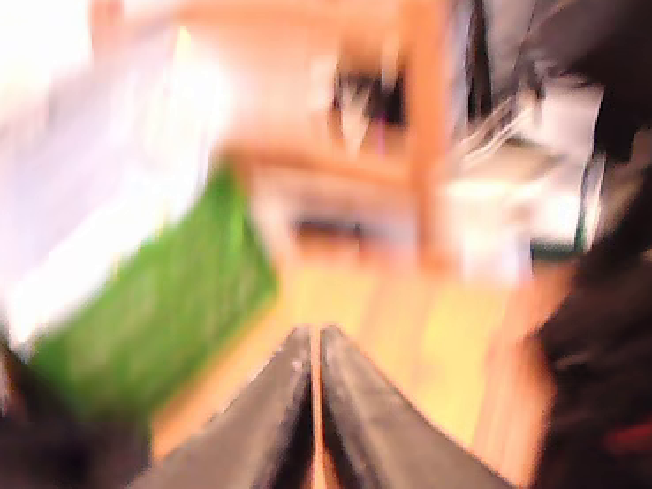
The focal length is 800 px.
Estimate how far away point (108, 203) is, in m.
0.450
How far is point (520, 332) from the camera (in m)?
0.501
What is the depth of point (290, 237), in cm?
61.3
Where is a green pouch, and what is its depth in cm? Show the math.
Pixel: (161, 308)
Edge pixels: (68, 402), (255, 224)
Size in the image = sqrt((255 - 68)^2 + (402 - 224)^2) = 258 px
True size: about 16.9 cm
Depth = focal length * true size / size in the image = 800 * 16.9 / 258 = 52.4 cm
